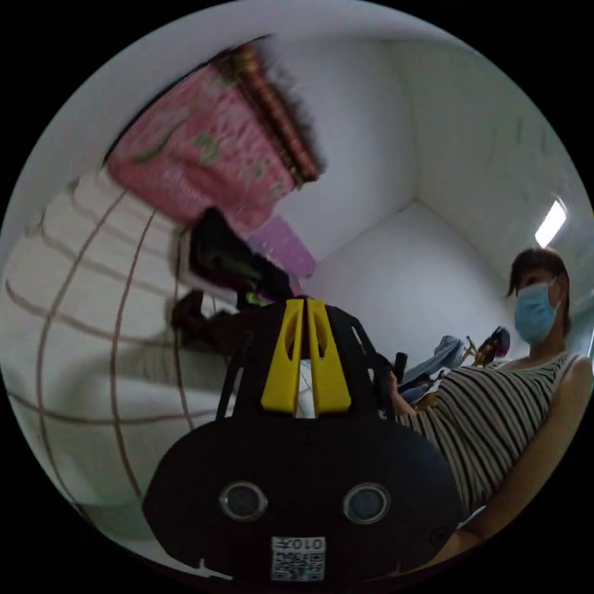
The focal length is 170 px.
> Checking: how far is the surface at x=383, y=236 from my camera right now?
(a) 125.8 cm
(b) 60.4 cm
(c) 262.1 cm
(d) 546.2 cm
c
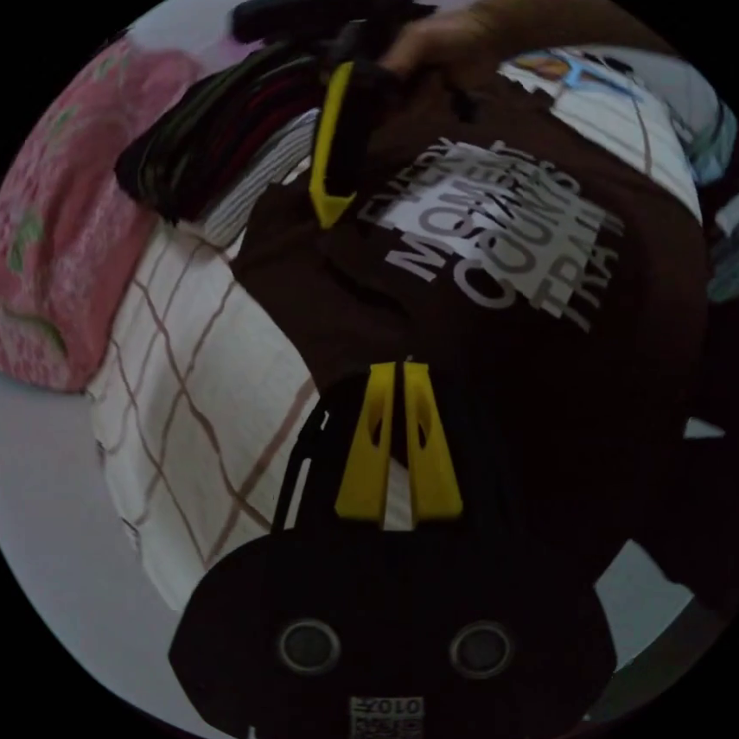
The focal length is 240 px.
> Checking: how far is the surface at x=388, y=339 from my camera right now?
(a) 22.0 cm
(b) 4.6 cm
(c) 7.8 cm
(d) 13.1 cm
a
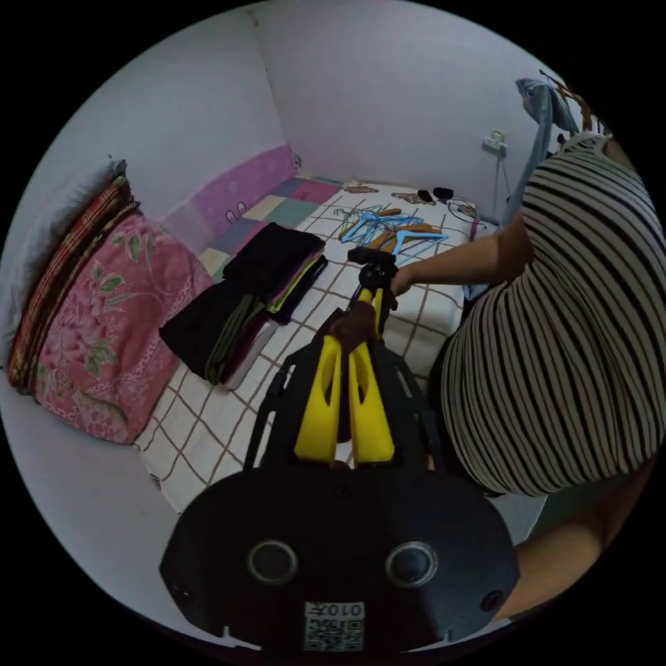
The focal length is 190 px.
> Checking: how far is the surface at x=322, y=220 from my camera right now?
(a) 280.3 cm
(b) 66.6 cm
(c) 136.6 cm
c
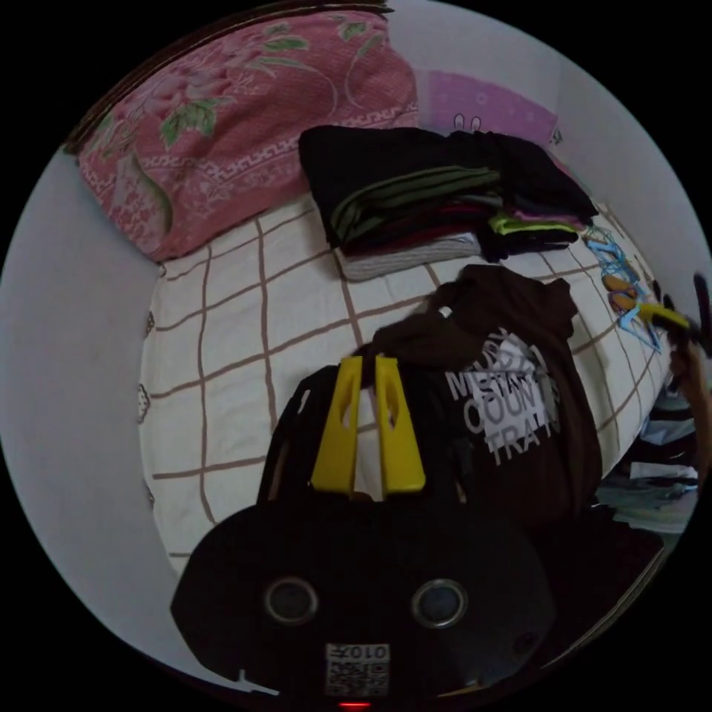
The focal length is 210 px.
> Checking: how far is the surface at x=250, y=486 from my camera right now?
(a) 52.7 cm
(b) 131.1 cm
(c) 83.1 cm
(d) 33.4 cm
d
